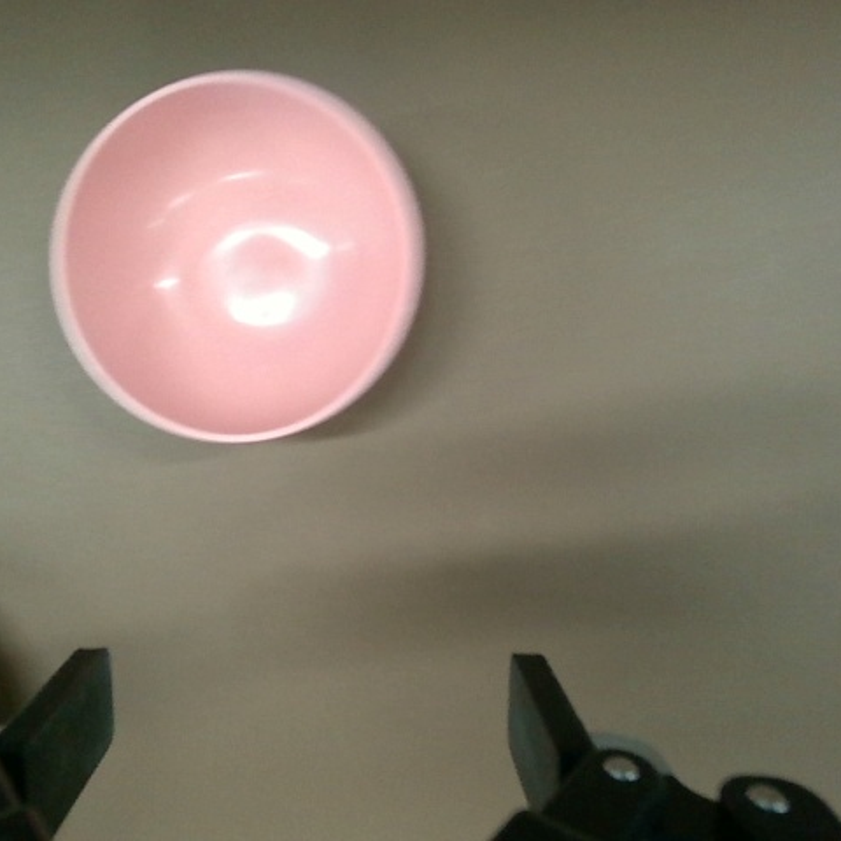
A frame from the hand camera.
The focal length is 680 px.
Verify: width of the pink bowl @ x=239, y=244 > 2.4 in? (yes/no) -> yes
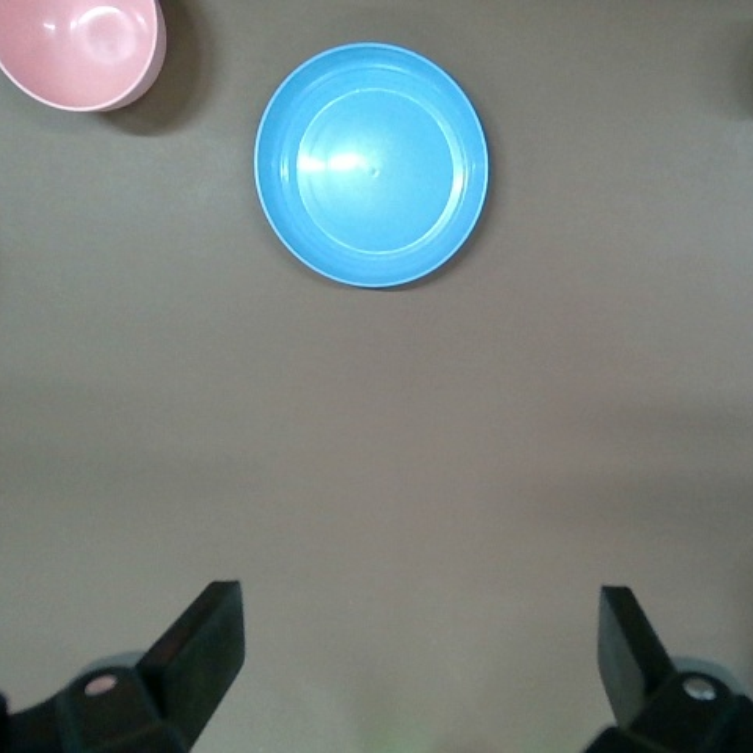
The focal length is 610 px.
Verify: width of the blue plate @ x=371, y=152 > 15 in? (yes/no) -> no
